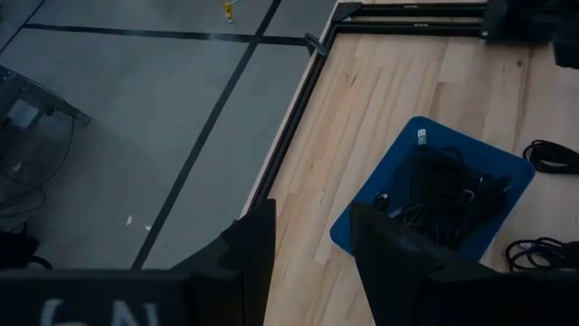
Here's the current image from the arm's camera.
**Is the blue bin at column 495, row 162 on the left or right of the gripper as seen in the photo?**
right

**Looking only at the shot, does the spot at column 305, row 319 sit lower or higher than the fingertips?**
lower

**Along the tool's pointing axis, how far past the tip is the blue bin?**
0.320 meters

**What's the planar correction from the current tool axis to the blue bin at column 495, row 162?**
0.298 meters right, then 0.090 meters down

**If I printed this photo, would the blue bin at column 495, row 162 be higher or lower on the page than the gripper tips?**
higher

